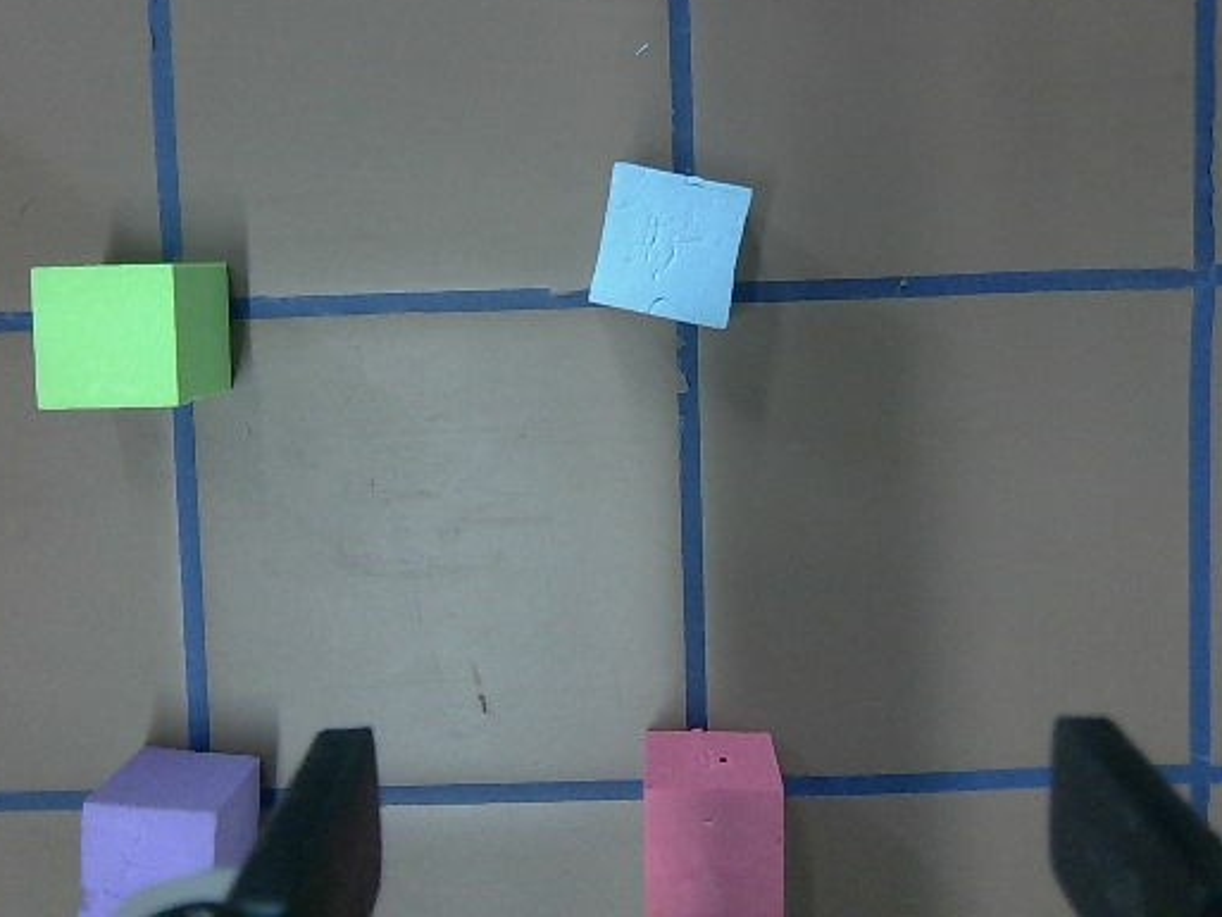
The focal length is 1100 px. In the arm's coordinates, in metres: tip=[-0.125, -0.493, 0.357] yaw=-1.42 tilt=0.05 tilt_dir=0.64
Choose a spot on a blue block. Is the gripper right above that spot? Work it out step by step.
Blue block: at (670, 244)
Spot straight below the gripper: (666, 421)
Gap right in the image ~ 0.001 m
Gap up in the image ~ 0.083 m
Image right, in the arm's axes = (cos(yaw), sin(yaw)) = (cos(-1.42), sin(-1.42)) = (0.150, -0.989)
Image up, in the arm's axes = (-sin(yaw), cos(yaw)) = (0.989, 0.150)
Move = gap right * image right + gap up * image up = 0.001 * (0.150, -0.989) + 0.083 * (0.989, 0.150) = (0.082, 0.011) m
Goal = tip + move = (-0.125, -0.493) + (0.082, 0.011) = (-0.043, -0.482) m
Length of the move = sqrt(0.082**2 + 0.011**2) = 0.083 m
Lined up (within 0.02 m)? 0.083 >= 0.02, so no
